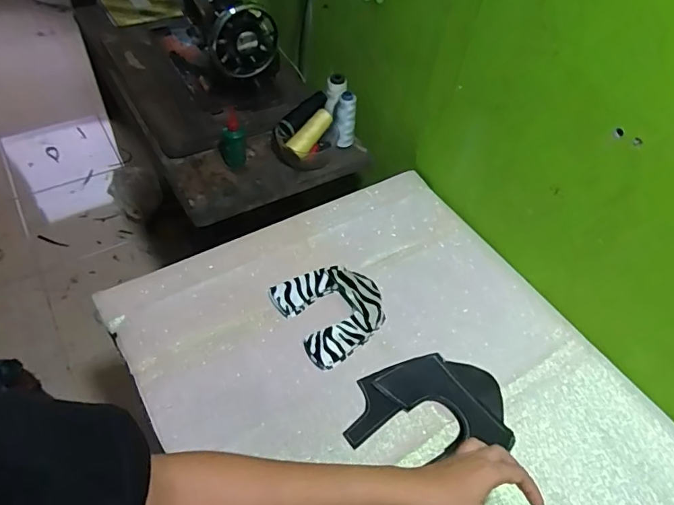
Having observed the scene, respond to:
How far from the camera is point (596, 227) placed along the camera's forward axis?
0.655 m

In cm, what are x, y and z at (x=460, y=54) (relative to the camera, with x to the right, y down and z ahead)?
(19.8, -31.9, 78.4)

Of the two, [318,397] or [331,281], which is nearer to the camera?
[318,397]

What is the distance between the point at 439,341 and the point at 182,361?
14.47 inches

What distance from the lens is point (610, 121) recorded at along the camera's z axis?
601mm

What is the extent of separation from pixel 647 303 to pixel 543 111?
0.288m

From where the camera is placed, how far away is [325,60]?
1101mm

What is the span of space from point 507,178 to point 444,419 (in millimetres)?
377

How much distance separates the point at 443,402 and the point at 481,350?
108mm

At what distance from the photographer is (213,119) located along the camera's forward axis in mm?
994

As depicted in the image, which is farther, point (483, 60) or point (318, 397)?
point (483, 60)

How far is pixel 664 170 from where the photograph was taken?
1.829 ft

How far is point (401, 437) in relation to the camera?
0.625m

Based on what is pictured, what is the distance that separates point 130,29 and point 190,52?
0.576 feet

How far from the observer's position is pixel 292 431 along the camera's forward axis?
619 mm

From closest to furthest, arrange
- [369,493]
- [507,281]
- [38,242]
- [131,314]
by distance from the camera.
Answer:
[369,493] → [131,314] → [507,281] → [38,242]

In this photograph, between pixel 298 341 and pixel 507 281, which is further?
pixel 507 281

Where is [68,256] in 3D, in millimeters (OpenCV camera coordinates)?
(-923, 13, 1629)

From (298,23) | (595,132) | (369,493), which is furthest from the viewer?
(298,23)

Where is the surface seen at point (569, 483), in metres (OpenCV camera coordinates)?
(0.289, 0.288, 0.611)

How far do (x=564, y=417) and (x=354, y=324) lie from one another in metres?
0.308

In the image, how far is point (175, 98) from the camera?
97.3cm

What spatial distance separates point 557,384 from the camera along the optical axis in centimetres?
69.3
